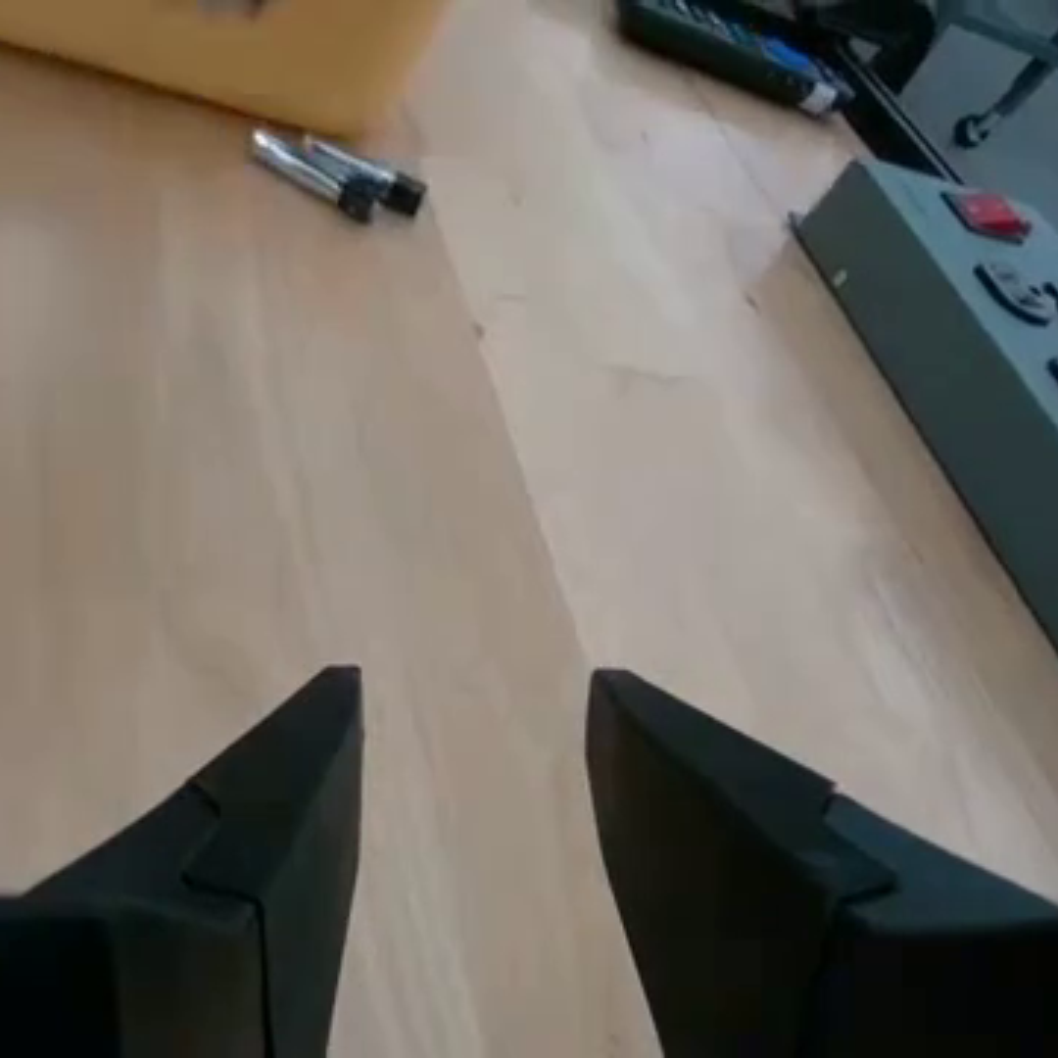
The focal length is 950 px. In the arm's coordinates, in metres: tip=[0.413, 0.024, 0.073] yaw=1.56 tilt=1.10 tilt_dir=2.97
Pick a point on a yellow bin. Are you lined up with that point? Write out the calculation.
Yellow bin: pixel (298, 60)
Going straight down, the gripper lands at: (309, 926)
Gap right in the image: about -0.030 m
Gap up in the image: about 0.248 m
Image right, in the arm's axes = (cos(yaw), sin(yaw)) = (cos(1.56), sin(1.56)) = (0.011, 1.000)
Image up, in the arm's axes = (-sin(yaw), cos(yaw)) = (-1.000, 0.011)
Move = gap right * image right + gap up * image up = -0.030 * (0.011, 1.000) + 0.248 * (-1.000, 0.011) = (-0.248, -0.027) m
Goal = tip + move = (0.413, 0.024) + (-0.248, -0.027) = (0.165, -0.003) m
Length of the move = sqrt((-0.248)^2 + (-0.027)^2) = 0.249 m
Lined up (within 0.02 m)? 0.249 >= 0.02, so no
